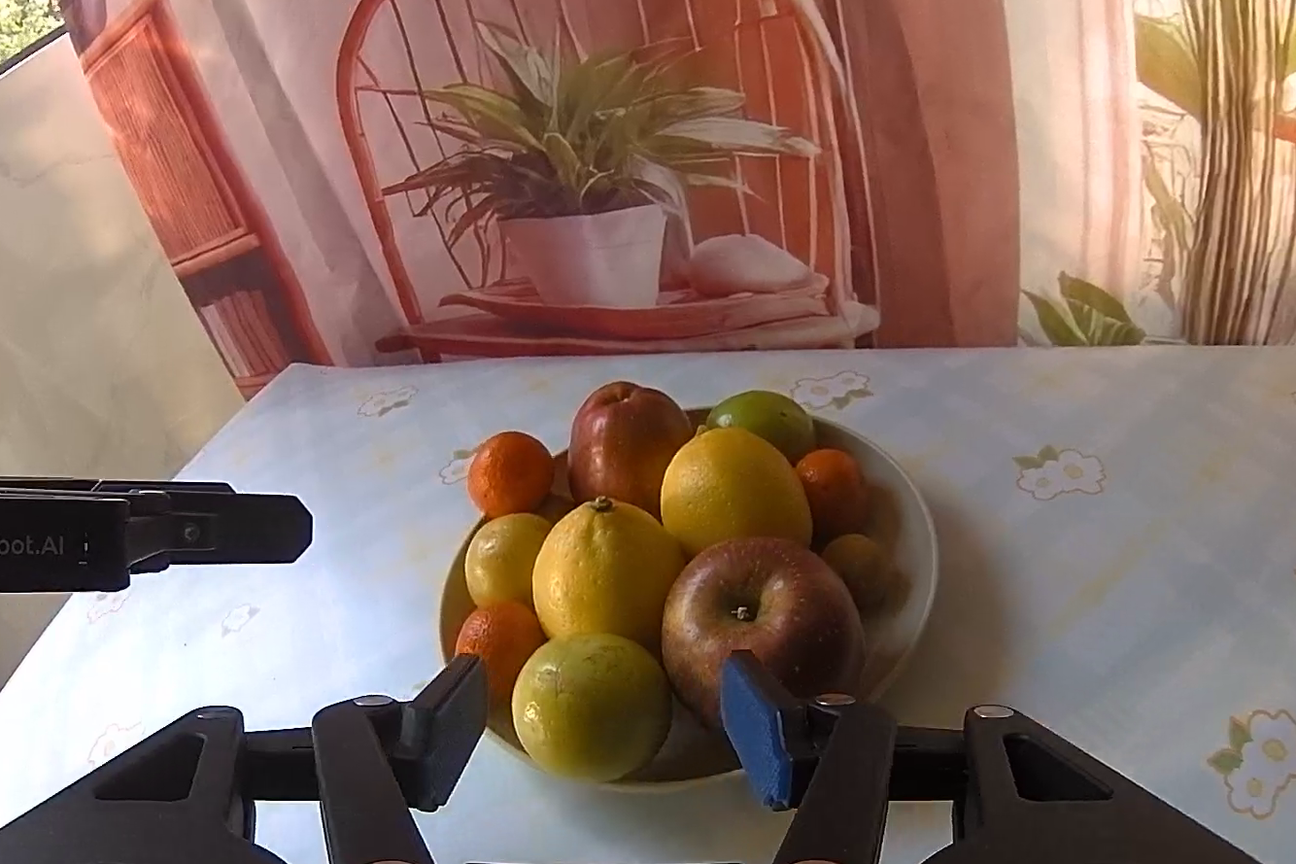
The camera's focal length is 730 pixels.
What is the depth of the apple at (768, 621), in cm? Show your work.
Actual span: about 5.9 cm
Endpoints: (662, 648), (853, 601)
Apparent span = sqrt((853 - 662)^2 + (648 - 601)^2) = 197 px
Distance = focal length * actual span / apparent span = 730 * 5.9 / 197 = 21.9 cm
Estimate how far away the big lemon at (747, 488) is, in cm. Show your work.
Actual span: about 5.2 cm
Endpoints: (661, 497), (799, 483)
Apparent span = sqrt((799 - 661)^2 + (497 - 483)^2) = 139 px
Distance = focal length * actual span / apparent span = 730 * 5.2 / 139 = 27.3 cm
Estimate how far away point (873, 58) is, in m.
0.39
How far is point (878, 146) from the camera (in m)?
0.43
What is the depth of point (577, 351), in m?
0.63
